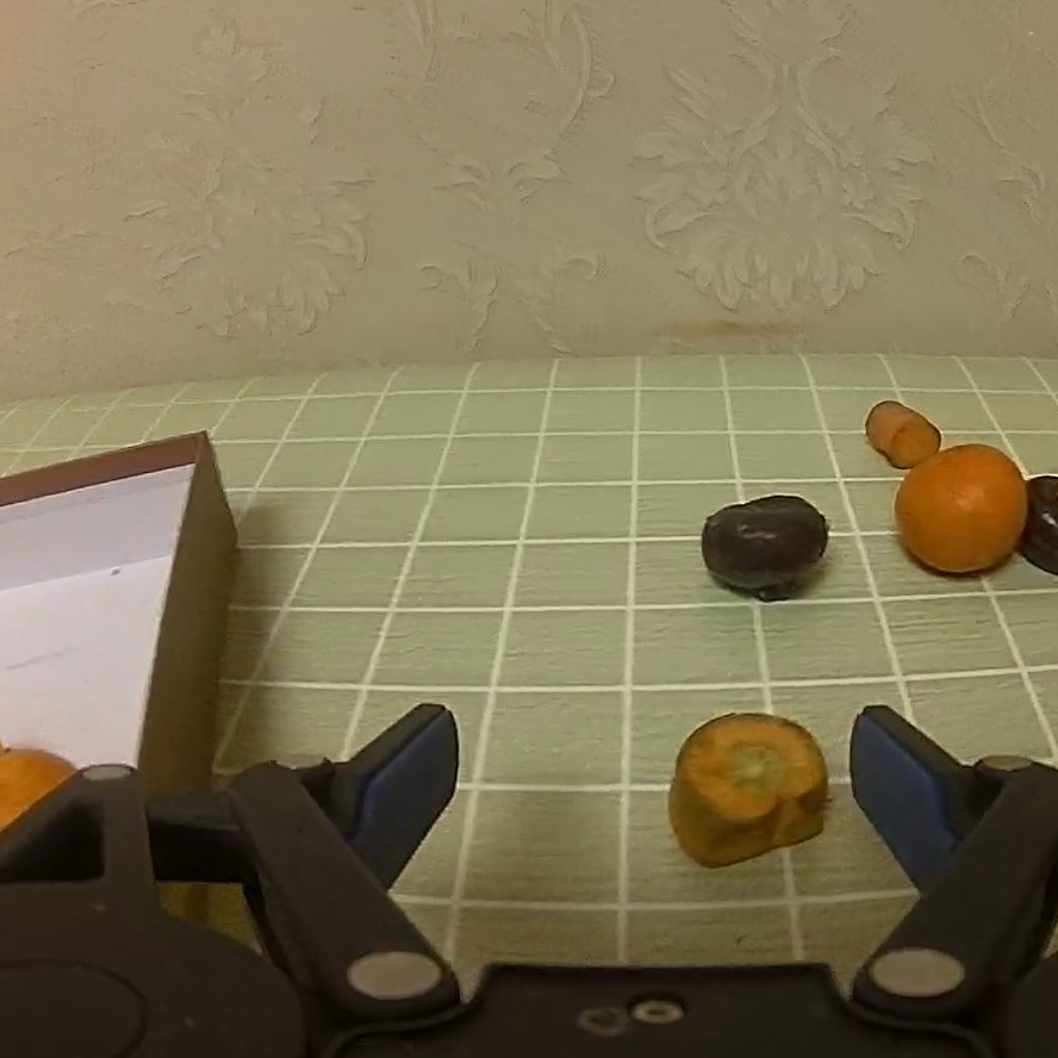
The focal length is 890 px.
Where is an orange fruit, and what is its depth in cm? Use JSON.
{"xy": [962, 505], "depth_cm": 25.0}
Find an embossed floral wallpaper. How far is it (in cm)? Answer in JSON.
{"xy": [147, 38], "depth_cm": 32.4}
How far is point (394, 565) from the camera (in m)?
0.278
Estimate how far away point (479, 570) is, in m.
0.275
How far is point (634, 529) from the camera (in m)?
0.291
